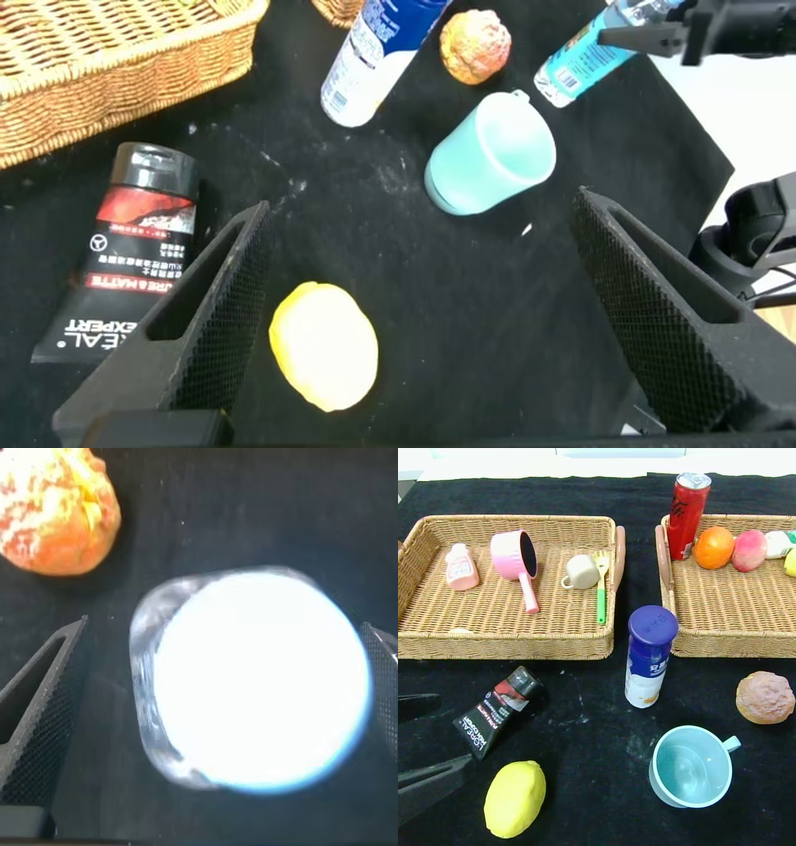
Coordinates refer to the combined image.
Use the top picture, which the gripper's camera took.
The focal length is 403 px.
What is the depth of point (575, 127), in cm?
51.4
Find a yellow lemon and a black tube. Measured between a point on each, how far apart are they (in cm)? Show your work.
Yellow lemon: pixel (322, 345), depth ≈ 23.6 cm
Black tube: pixel (125, 249), depth ≈ 22.4 cm
Offset in the image plane ≈ 12.3 cm
Depth offset = 23.6 - 22.4 = 1.2 cm
Straight-line distance = √(offset in the image plane² + depth offset²) = √(12.3² + 1.2²) = 12.4 cm
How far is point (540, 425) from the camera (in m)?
0.341
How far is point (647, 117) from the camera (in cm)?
59.9
